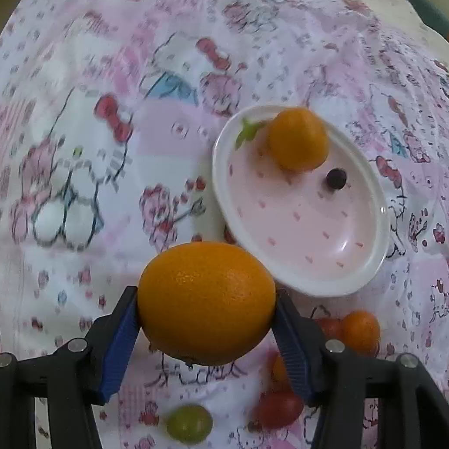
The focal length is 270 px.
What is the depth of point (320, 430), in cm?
4.6
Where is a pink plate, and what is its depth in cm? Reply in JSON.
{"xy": [320, 241], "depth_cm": 23.8}
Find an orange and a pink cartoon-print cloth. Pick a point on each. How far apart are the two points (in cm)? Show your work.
Orange: pixel (207, 298), depth ≈ 9.4 cm
Pink cartoon-print cloth: pixel (117, 70), depth ≈ 21.6 cm
Difference in the image plane ≈ 19.3 cm
Depth difference = 21.6 − 9.4 = 12.2 cm
Total distance = √(difference in the image plane² + depth difference²) = √(19.3² + 12.2²) = 22.8 cm
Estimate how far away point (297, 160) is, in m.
0.229
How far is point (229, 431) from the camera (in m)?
0.161
